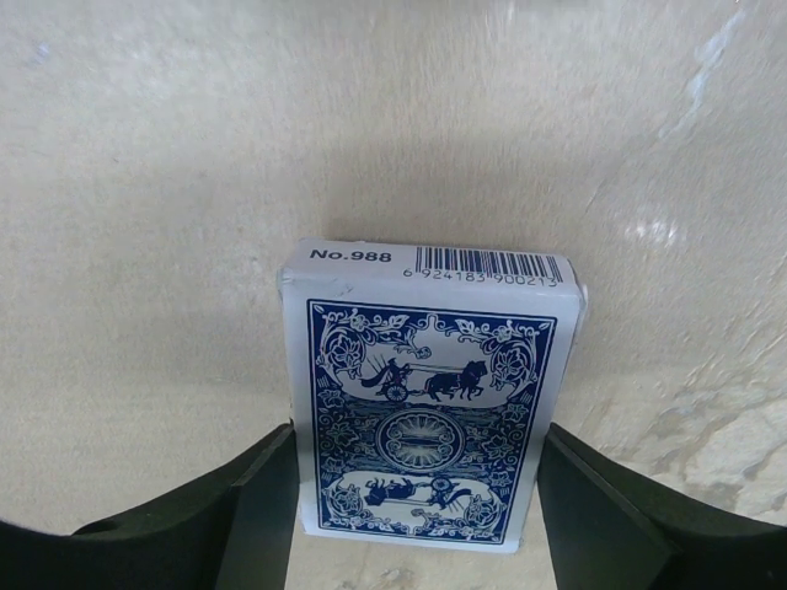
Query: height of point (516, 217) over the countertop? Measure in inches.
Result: 0.0 inches
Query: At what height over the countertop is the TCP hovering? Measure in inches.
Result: 0.8 inches
